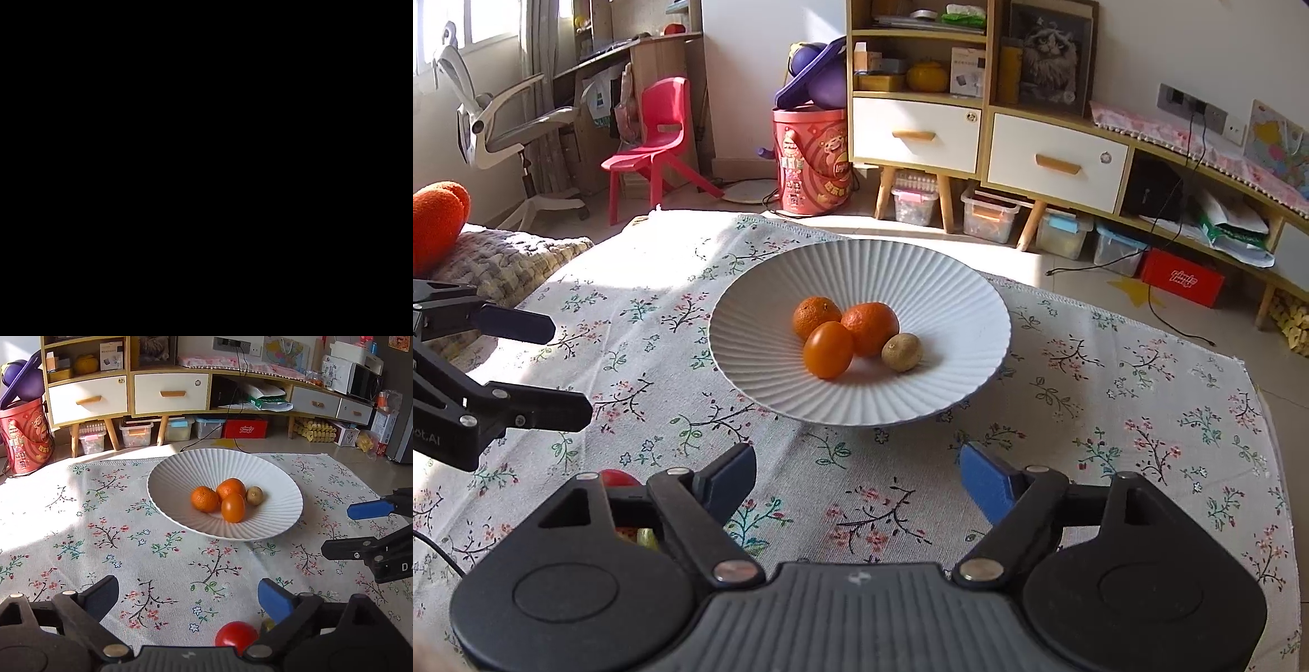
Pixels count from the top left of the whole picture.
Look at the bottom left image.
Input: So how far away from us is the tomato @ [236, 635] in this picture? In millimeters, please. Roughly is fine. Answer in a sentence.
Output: I'd say 172 millimeters.
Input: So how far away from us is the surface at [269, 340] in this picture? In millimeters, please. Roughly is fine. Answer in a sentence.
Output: I'd say 1298 millimeters.
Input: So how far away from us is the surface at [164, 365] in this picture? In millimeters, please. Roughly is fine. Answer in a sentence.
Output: I'd say 1134 millimeters.
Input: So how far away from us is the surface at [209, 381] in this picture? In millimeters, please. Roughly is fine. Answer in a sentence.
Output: I'd say 1092 millimeters.
